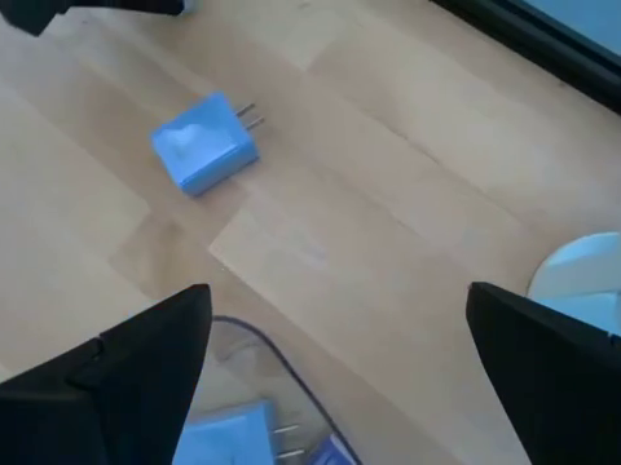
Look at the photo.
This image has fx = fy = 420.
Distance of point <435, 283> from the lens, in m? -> It's roughly 0.263 meters from the lens.
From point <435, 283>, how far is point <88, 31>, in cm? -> roughly 31.2 centimeters
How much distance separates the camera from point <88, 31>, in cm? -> About 31.4 centimeters from the camera.
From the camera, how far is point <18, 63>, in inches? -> 12.3 inches.
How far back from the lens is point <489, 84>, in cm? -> 28.7 centimeters or so.
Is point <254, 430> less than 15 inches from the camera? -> Yep
